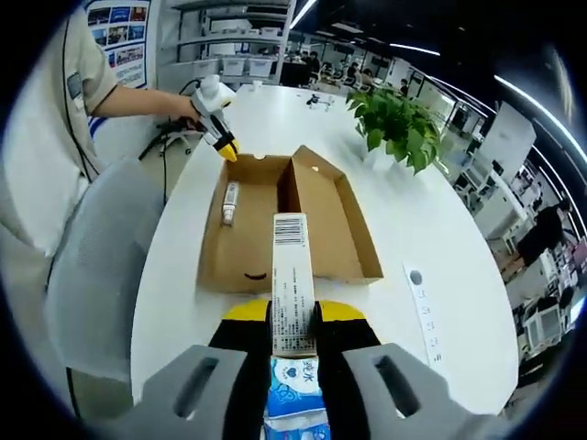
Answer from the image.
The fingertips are 20.0 cm off the table.
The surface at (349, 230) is 1.5 cm above the table.
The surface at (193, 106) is 20.7 cm above the table.
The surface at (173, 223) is 0.0 cm above the table.
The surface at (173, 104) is 21.7 cm above the table.
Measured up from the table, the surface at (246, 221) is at 0.0 cm.
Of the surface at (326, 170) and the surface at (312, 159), the surface at (326, 170) is lower.
